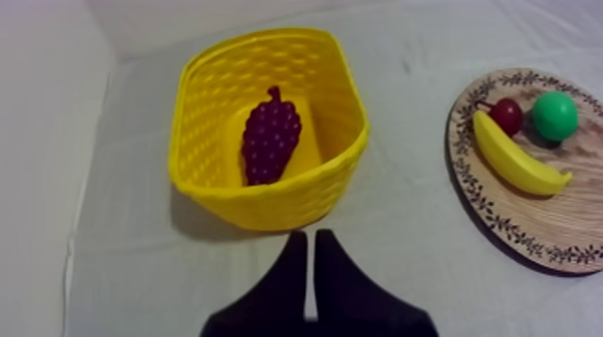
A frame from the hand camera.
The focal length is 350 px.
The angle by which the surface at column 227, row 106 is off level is 74°.
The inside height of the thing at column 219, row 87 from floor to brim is 4.4in.
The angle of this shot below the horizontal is 56°.
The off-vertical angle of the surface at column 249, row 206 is 5°.
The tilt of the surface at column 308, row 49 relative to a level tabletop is 80°.
